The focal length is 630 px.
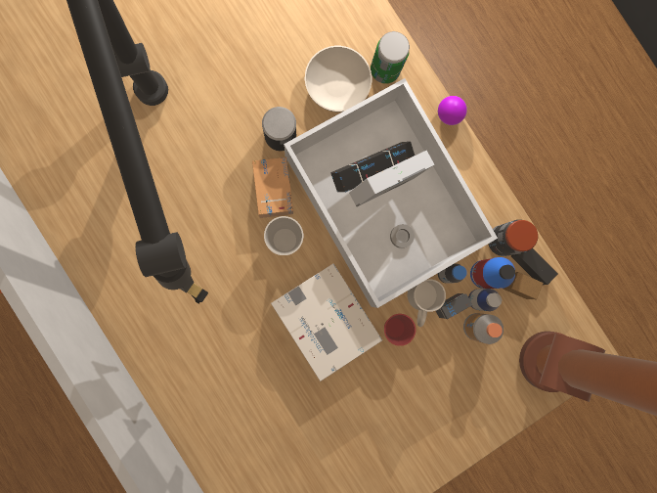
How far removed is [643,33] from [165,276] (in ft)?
7.471

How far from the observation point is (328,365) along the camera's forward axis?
1.358 m

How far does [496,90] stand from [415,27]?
406mm

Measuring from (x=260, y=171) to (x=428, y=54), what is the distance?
53.17 inches

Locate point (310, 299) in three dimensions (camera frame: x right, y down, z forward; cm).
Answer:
(-3.9, 11.6, 136.6)

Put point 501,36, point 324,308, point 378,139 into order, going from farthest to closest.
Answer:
point 501,36
point 378,139
point 324,308

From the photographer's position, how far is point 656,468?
7.842ft

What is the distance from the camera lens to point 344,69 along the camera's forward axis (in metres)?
1.468

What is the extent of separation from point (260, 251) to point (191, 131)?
320mm

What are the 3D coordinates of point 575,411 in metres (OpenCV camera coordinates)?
(0.949, 0.633, 2.391)

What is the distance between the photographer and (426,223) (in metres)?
1.453

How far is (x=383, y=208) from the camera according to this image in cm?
145.1

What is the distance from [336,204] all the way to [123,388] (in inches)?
23.98

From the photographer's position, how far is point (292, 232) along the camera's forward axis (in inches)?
56.51

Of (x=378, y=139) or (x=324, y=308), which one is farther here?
(x=378, y=139)

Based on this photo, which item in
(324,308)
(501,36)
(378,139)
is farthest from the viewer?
(501,36)

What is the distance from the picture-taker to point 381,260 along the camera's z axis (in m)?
1.442

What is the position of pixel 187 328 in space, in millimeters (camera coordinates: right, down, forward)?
(-318, 184, 1412)

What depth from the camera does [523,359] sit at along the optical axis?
1413 millimetres

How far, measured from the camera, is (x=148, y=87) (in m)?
1.368

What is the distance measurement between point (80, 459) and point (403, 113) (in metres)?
1.737
